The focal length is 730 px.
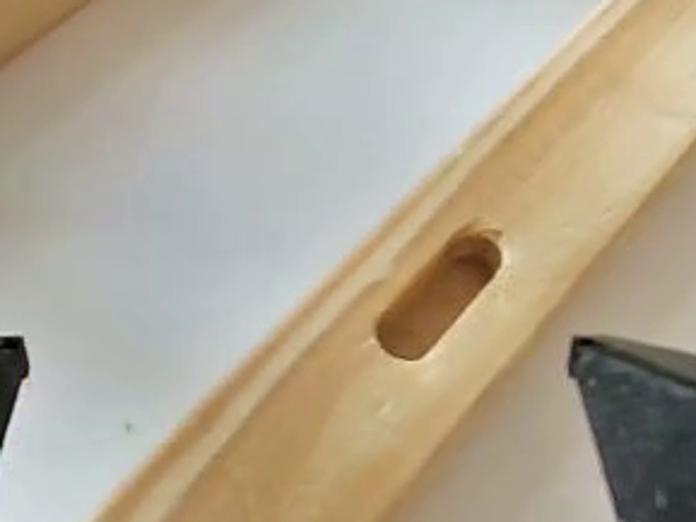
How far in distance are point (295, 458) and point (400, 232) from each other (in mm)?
45

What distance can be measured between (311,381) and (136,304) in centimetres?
4.3

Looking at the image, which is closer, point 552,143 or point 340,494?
point 340,494

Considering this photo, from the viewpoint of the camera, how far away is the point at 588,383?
0.10m

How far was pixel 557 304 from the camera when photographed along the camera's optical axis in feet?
0.42

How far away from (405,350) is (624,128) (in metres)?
0.06

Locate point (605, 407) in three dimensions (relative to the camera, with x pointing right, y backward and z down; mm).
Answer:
(32, -91, 19)

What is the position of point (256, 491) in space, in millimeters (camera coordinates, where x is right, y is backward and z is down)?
(-14, -110, 36)

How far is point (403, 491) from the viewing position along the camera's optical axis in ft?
0.37

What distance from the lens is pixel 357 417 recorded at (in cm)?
11.7

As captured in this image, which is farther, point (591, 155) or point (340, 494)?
point (591, 155)

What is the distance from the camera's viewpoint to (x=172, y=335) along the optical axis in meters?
0.14

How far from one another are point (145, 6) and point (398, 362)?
107mm

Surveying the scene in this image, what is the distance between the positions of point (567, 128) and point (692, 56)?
3.4cm

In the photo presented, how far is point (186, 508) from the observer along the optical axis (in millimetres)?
109

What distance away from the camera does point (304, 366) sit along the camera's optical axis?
12.0 centimetres

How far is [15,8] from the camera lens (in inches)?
6.21

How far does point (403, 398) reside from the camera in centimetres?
11.9

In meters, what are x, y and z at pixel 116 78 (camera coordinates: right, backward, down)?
(-0.051, -0.163, -0.040)

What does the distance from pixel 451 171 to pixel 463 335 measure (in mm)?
33
